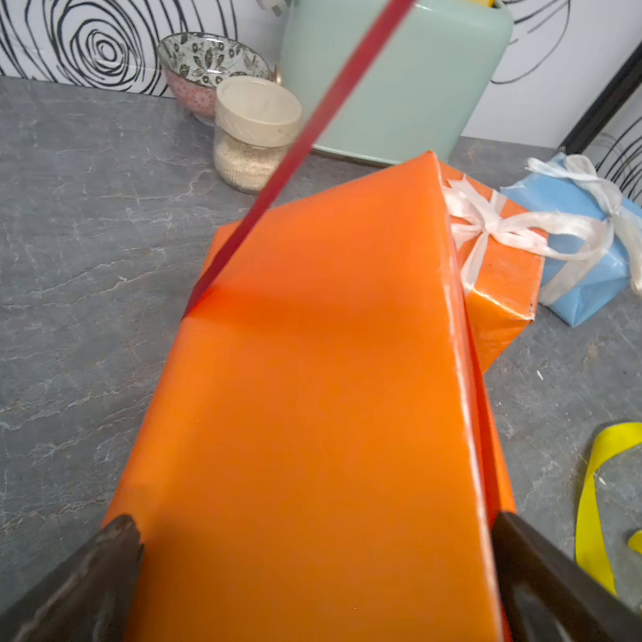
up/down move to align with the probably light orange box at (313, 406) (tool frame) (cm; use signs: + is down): -2.2
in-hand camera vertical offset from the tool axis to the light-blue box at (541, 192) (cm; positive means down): -3.7
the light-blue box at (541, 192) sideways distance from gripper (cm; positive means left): -22.7
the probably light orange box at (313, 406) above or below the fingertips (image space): above
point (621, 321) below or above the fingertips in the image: above
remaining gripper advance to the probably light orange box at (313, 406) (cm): 1.9
